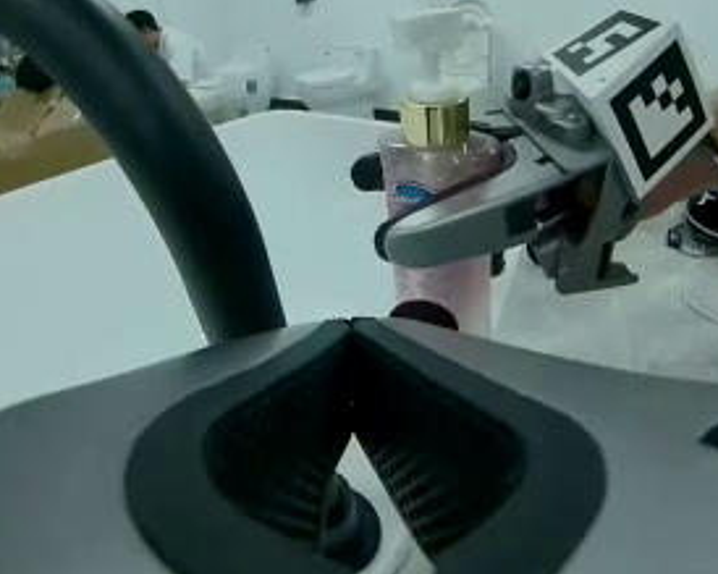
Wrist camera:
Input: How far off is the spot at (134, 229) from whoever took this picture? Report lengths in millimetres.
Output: 682 mm
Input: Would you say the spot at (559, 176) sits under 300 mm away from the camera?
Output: Yes
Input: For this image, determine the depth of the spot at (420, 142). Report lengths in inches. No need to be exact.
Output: 8 in
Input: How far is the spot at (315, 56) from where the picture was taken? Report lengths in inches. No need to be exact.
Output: 113 in
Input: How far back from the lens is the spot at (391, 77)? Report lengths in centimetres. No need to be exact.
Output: 271 cm
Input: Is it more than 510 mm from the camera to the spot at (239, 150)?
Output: Yes
